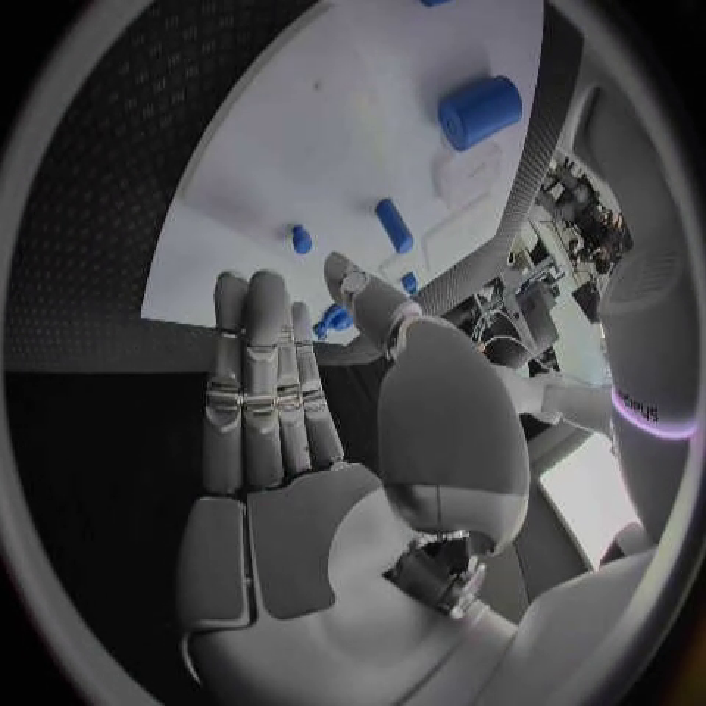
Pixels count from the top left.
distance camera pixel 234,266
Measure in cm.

13.9

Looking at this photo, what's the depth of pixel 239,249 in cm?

12.8

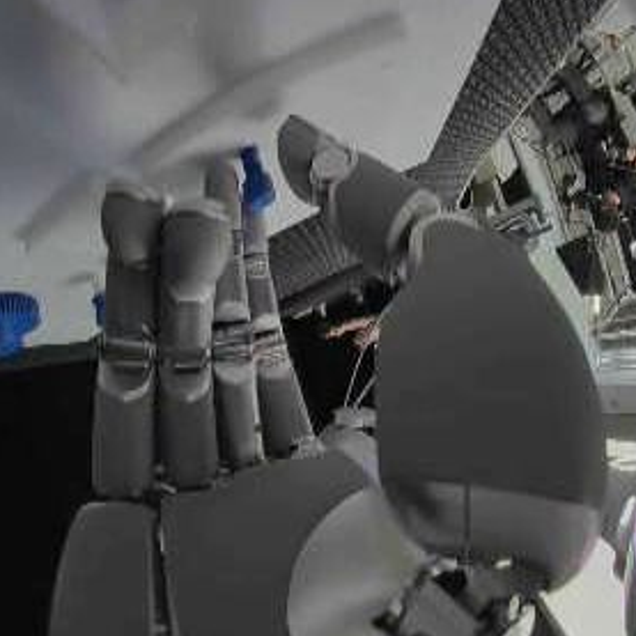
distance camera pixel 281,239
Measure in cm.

28.4

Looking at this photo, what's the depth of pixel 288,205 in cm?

20.6

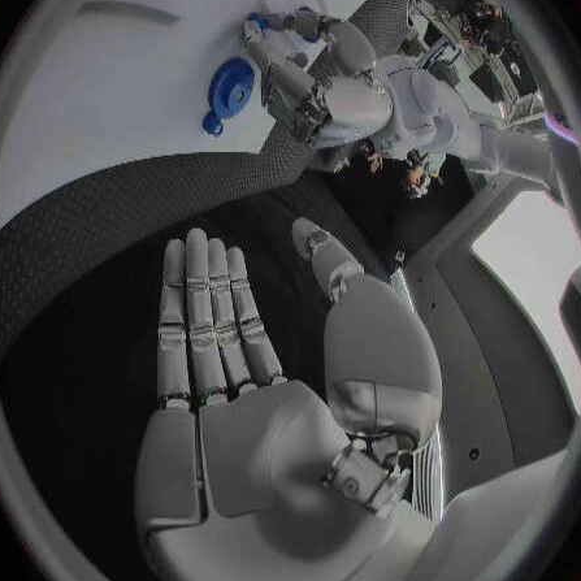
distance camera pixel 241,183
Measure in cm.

35.1

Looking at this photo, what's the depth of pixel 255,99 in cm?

18.6

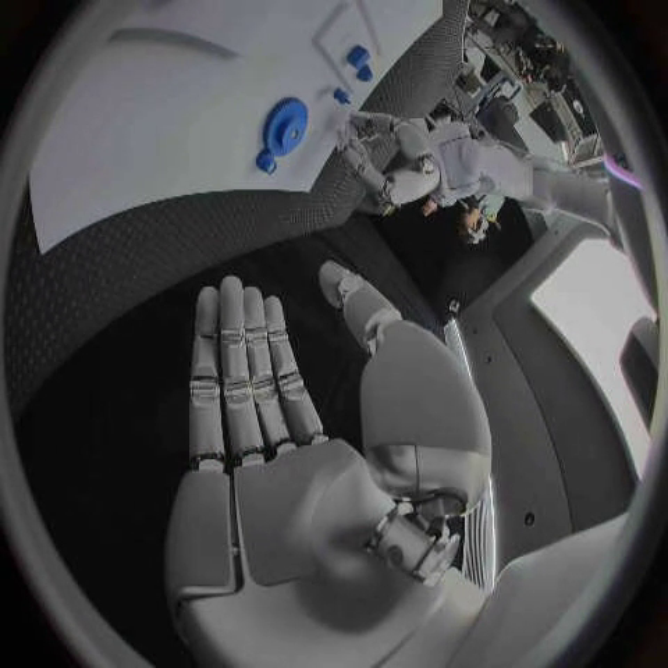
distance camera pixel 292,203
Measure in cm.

32.6

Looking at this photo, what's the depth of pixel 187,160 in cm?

10.7

